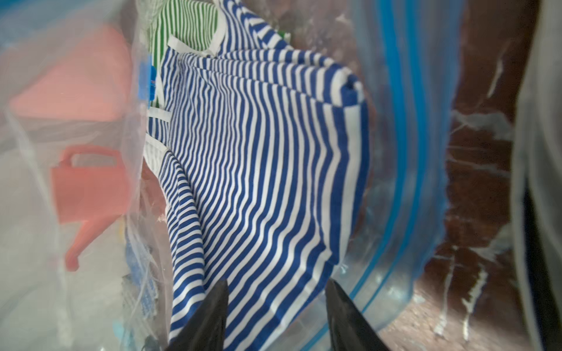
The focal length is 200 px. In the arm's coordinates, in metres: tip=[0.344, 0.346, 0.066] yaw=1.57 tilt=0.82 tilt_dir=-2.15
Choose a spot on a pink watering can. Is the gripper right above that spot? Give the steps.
Pink watering can: pixel (92, 192)
Going straight down, the gripper lands at: (321, 258)
Gap right in the picture ~ -0.404 m
Gap up in the picture ~ 0.011 m
Picture right, in the arm's axes = (cos(yaw), sin(yaw)) = (cos(1.57), sin(1.57)) = (0.001, 1.000)
Picture up, in the arm's axes = (-sin(yaw), cos(yaw)) = (-1.000, 0.001)
Move = gap right * picture right + gap up * picture up = -0.404 * (0.001, 1.000) + 0.011 * (-1.000, 0.001) = (-0.011, -0.404) m
New position = tip + move = (0.344, 0.346) + (-0.011, -0.404) = (0.333, -0.058) m
Distance to move = sqrt((-0.011)**2 + (-0.404)**2) = 0.404 m
Lined up (within 0.02 m)? 0.404 >= 0.02, so no
